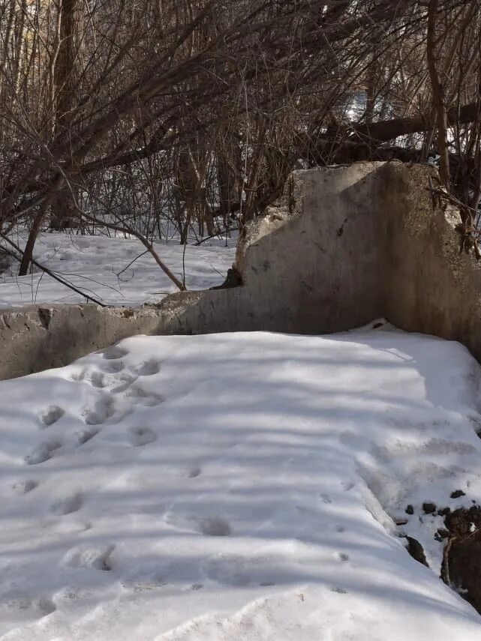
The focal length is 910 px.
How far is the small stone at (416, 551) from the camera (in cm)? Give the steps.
Endpoints: (407, 535), (428, 567)
True size ≈ 12.8 cm
Size in pixels = sqrt((428 - 407)^2 + (567 - 535)^2) = 38 px
Depth = focal length * true size / size in pixels = 910 * 12.8 / 38 = 306.5 cm
